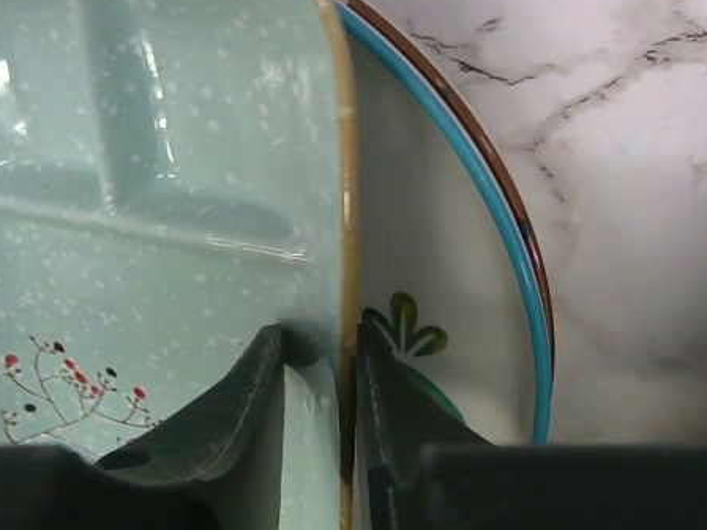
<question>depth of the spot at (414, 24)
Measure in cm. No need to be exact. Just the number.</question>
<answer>14</answer>
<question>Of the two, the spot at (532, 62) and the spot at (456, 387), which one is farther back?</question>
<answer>spot at (456, 387)</answer>
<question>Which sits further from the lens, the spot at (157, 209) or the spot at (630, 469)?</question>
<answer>spot at (157, 209)</answer>
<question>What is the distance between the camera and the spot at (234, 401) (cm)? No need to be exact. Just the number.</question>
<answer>10</answer>
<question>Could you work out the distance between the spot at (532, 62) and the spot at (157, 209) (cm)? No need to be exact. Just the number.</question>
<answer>9</answer>
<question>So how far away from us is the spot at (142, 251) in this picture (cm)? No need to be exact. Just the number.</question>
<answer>15</answer>
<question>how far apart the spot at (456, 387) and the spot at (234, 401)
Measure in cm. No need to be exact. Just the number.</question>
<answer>8</answer>
